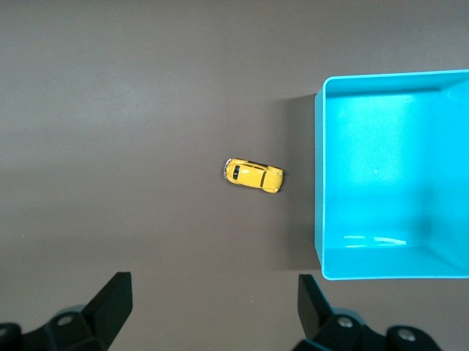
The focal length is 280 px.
Query: For the yellow car at column 243, row 172, what's the left/right correction for the gripper (m)? Digits only. Count left as positive.
Result: -0.027
Query: How far forward until the jaws are level with the yellow car at column 243, row 172 (m)? Digits only.
Result: 0.349
